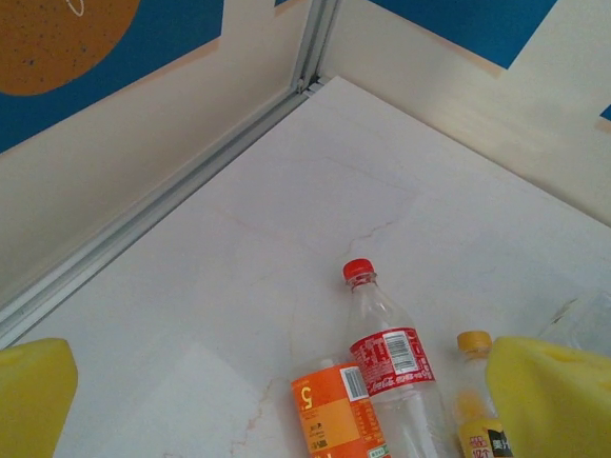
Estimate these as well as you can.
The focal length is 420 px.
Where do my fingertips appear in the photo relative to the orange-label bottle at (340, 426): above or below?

above

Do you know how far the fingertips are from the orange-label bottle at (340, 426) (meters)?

0.246

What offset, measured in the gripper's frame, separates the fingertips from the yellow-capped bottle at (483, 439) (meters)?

0.161 right; 0.233 down; 0.142 forward

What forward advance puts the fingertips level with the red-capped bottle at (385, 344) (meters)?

0.191

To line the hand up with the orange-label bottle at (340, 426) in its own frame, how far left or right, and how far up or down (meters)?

0.046 right; 0.203 down

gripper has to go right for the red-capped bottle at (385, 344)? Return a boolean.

true

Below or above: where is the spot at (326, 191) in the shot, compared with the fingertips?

above

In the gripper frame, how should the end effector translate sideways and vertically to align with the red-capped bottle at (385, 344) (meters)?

0.089 right; 0.183 down

